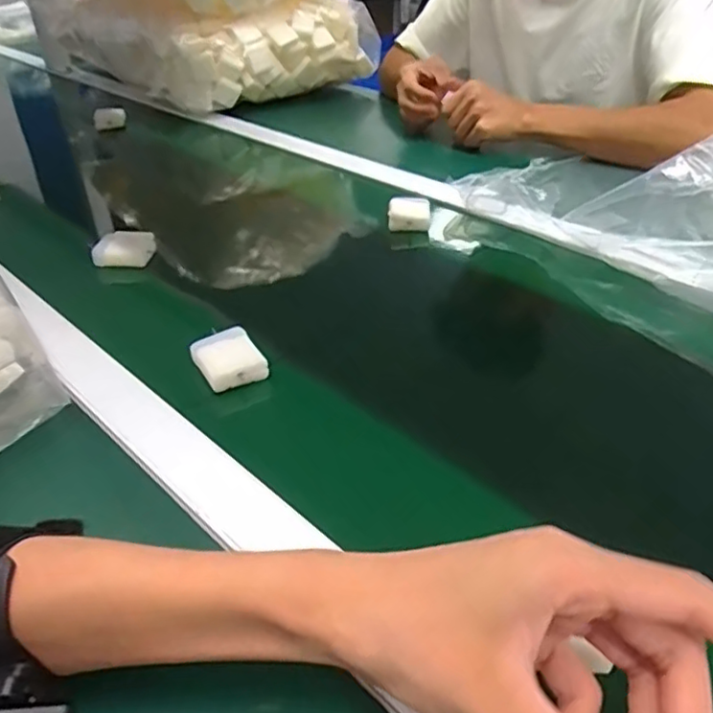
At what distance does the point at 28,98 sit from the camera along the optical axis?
1.901 metres

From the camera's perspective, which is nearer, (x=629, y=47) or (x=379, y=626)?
(x=379, y=626)

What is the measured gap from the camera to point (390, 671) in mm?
219

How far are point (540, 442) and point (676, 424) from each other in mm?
218

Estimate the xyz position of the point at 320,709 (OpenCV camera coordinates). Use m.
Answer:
(-0.015, 0.149, 0.267)

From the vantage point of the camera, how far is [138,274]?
63.3 centimetres

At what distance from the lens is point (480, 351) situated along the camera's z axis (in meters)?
1.104

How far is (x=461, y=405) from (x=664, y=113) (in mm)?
563

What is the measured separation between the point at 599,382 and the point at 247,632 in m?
0.946

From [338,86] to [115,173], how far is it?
1.810ft

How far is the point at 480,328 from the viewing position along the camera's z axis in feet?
3.572

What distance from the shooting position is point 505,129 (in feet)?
2.721

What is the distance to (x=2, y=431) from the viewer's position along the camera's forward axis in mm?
402

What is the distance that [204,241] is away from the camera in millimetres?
1111

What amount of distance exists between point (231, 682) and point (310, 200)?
0.981m

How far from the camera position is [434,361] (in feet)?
3.670

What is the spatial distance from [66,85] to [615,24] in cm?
105.9

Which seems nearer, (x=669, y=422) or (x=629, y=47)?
(x=629, y=47)

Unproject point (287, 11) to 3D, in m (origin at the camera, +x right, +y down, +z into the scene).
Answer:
(-0.107, -0.536, 0.985)

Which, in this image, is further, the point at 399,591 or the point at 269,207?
the point at 269,207

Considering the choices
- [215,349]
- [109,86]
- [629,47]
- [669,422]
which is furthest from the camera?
[109,86]

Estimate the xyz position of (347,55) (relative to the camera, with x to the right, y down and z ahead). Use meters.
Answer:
(-0.015, -0.504, 1.058)

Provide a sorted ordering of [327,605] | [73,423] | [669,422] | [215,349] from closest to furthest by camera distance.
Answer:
[327,605] < [73,423] < [215,349] < [669,422]
